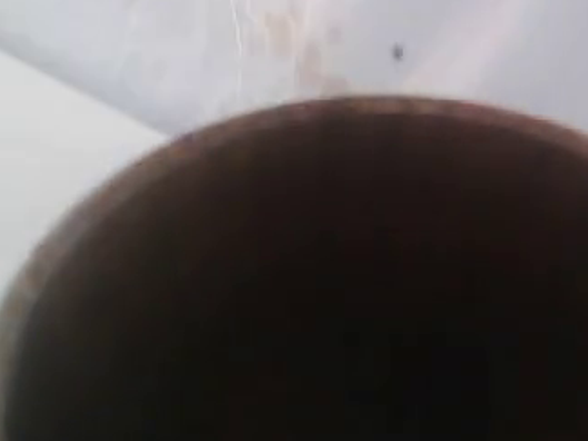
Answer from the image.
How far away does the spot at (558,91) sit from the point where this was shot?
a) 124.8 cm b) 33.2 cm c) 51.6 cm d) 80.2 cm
c

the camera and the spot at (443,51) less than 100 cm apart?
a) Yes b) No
a

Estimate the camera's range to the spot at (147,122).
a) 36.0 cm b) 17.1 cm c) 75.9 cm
c

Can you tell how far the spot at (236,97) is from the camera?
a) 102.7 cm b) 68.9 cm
b

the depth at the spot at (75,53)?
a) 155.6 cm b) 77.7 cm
b

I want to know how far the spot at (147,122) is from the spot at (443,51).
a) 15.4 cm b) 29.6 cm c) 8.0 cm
b

